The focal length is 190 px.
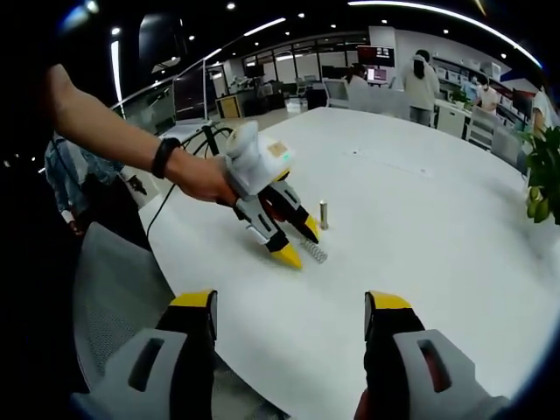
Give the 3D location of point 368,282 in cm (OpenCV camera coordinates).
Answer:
(11.7, 9.8, 23.6)

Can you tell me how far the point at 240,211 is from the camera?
228mm

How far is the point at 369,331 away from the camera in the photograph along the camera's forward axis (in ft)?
0.204

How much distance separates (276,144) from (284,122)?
0.778 m

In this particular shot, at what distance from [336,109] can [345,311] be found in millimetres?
1126

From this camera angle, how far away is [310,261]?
28.1 centimetres

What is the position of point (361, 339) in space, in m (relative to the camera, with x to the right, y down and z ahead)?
(0.093, 0.156, 0.179)

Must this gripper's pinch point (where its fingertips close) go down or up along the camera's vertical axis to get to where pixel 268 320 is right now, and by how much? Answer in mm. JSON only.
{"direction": "down", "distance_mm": 82}

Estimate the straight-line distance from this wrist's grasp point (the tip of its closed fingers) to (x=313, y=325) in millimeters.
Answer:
119

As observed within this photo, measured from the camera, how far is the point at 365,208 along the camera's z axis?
344mm

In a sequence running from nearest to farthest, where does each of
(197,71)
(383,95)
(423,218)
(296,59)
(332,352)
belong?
1. (332,352)
2. (423,218)
3. (197,71)
4. (383,95)
5. (296,59)

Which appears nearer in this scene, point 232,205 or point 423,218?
point 232,205

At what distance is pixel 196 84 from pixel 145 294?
643mm

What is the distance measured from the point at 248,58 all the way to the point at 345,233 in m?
6.627

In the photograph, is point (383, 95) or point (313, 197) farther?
point (383, 95)

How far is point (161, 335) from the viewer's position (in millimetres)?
45

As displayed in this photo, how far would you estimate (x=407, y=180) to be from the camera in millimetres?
391

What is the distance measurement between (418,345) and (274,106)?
5.554m

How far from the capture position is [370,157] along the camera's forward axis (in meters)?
0.489

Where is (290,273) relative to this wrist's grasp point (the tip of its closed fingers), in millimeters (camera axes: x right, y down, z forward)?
(2, 28, 145)

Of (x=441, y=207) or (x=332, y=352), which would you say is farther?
(x=441, y=207)

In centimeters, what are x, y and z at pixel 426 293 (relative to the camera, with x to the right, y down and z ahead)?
(20.4, 11.7, 19.6)

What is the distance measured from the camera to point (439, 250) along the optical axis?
0.239 meters

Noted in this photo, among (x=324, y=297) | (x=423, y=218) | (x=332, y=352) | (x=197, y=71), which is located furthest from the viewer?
(x=197, y=71)

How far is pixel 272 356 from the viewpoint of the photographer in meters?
0.181

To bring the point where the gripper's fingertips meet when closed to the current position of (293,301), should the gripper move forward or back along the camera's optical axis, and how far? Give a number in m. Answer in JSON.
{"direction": "forward", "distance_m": 0.111}

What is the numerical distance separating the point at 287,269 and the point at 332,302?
8.6cm
